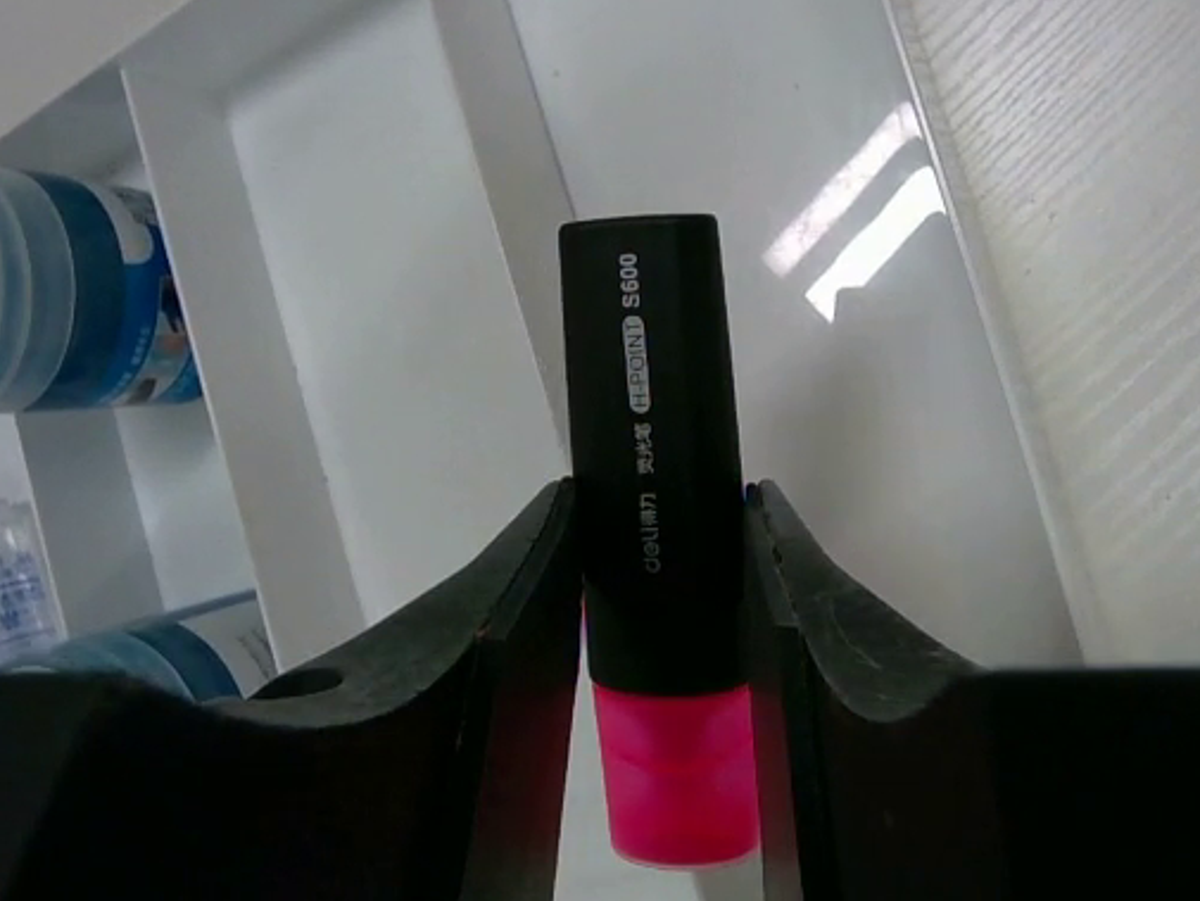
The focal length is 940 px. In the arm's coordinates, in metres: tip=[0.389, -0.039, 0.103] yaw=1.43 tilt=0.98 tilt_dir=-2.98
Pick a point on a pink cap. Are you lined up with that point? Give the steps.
Pink cap: pixel (678, 754)
Going straight down, the gripper lands at: (668, 501)
Gap right in the picture ≈ 0.004 m
Gap up in the picture ≈ -0.037 m
Picture right, in the arm's axes = (cos(yaw), sin(yaw)) = (cos(1.43), sin(1.43)) = (0.140, 0.990)
Picture up, in the arm's axes = (-sin(yaw), cos(yaw)) = (-0.990, 0.140)
Move = gap right * picture right + gap up * picture up = 0.004 * (0.140, 0.990) + (-0.037) * (-0.990, 0.140) = (0.037, -0.001) m
Target = tip + move = (0.389, -0.039) + (0.037, -0.001) = (0.426, -0.040) m
Distance to move = sqrt(0.037^2 + (-0.001)^2) = 0.037 m
Lined up (within 0.02 m)? 0.037 >= 0.02, so no
